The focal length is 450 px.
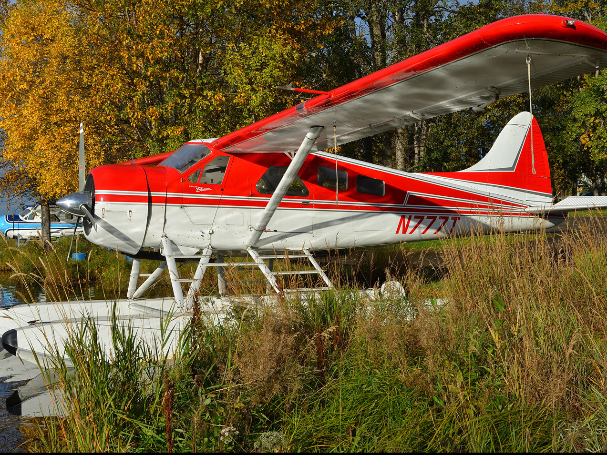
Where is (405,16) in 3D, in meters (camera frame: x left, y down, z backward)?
(-4.12, -8.50, -18.08)

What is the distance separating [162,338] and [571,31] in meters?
3.69

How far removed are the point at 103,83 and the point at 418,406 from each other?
388 inches

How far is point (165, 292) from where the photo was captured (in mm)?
9518

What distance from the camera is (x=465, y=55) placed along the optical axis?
392 centimetres

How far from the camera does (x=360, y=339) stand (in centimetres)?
361

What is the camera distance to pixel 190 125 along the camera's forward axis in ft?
34.8

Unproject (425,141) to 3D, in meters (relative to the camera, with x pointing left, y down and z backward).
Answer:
(-5.14, -3.63, -18.90)

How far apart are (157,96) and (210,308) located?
9254 mm

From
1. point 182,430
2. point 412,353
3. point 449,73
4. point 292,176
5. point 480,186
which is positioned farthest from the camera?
point 480,186

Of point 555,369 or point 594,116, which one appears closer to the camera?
point 555,369

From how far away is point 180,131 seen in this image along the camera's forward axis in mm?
10353

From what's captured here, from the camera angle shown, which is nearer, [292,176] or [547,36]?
[547,36]

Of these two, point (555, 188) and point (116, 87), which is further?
point (555, 188)

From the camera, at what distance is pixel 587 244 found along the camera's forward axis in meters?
5.23

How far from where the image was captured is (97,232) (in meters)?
5.82

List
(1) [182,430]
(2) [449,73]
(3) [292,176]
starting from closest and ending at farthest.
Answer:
(1) [182,430] → (2) [449,73] → (3) [292,176]

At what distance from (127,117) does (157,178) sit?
6633 millimetres

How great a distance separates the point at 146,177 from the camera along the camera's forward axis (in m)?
6.04

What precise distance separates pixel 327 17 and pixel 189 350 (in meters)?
15.8

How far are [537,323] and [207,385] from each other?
7.87 feet

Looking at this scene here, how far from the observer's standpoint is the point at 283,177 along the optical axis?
5.91 metres

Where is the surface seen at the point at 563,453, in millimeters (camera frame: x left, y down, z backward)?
(-1362, 1187, -2358)
